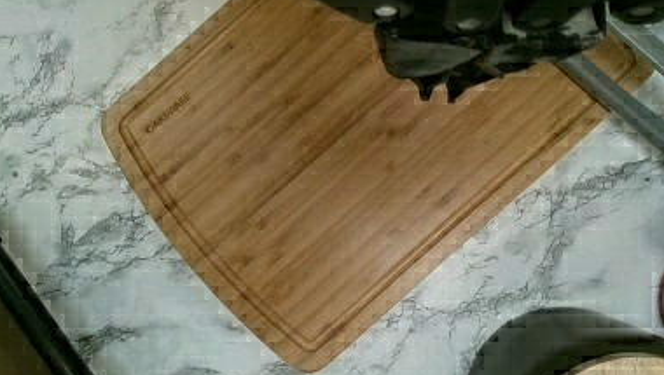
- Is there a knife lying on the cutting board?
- No, there isn't.
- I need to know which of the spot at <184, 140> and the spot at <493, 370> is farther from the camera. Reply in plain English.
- The more distant is the spot at <184, 140>.
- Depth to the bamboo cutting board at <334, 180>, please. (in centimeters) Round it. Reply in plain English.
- Close to 46 cm.
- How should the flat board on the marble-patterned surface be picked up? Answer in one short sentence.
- Grip it firmly by one edge and keep it level as you lift.
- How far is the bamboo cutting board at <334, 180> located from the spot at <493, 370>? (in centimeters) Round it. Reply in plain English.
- I'd say 19 cm.
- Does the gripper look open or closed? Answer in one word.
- Closed
